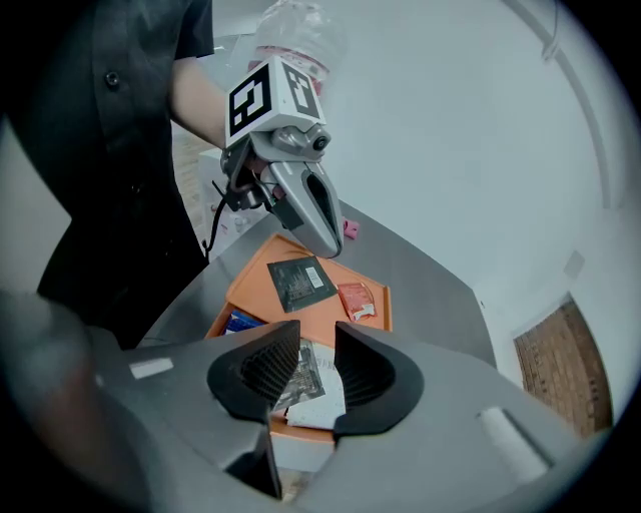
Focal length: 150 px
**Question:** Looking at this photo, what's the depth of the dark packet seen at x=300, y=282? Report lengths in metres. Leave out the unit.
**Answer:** 0.221

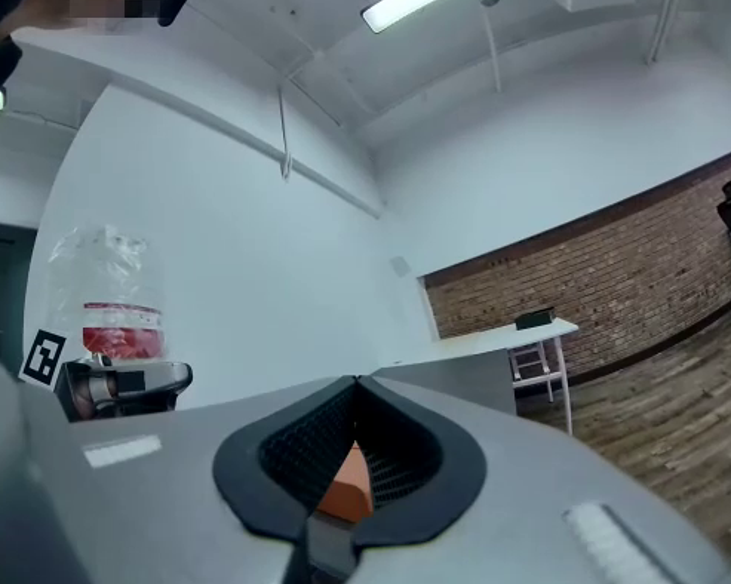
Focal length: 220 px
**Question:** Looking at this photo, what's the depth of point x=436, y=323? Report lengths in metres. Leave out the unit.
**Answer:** 2.098

